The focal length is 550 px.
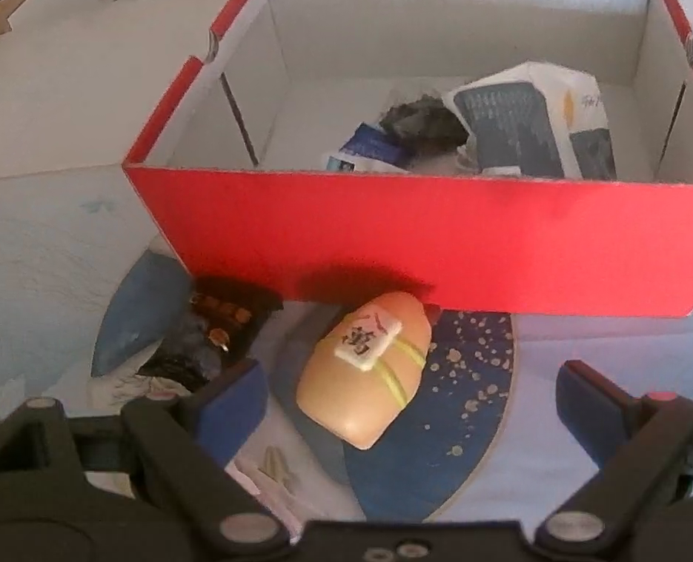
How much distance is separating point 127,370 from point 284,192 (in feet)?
0.524

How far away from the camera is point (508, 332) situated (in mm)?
277

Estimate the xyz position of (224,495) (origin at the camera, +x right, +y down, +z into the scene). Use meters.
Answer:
(-0.016, 0.027, 0.066)

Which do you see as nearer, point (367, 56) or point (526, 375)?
point (526, 375)

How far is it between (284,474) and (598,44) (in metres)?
0.347

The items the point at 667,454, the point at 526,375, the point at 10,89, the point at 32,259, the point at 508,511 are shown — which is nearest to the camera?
the point at 667,454

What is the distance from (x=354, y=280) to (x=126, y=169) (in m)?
0.124

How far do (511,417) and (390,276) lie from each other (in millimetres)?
91

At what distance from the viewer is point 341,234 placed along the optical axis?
9.54 inches

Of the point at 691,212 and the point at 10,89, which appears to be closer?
the point at 691,212

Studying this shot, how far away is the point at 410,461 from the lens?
9.86 inches

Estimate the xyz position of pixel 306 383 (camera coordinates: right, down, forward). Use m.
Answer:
(-0.018, 0.045, 0.242)

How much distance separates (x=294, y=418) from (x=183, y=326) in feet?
0.241

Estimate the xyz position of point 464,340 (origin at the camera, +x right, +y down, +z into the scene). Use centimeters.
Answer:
(6.0, 3.1, 28.0)

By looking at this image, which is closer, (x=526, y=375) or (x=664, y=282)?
(x=664, y=282)

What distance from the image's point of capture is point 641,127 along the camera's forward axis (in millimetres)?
336

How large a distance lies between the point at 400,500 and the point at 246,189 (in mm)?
155

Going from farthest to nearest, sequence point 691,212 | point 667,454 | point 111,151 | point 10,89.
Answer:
point 10,89 → point 111,151 → point 691,212 → point 667,454

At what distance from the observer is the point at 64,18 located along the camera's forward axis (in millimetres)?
622

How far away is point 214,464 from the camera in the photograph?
0.074 metres

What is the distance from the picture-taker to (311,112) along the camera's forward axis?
0.399m

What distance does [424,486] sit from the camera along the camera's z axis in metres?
0.242

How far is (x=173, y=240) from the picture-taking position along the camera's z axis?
0.279 meters
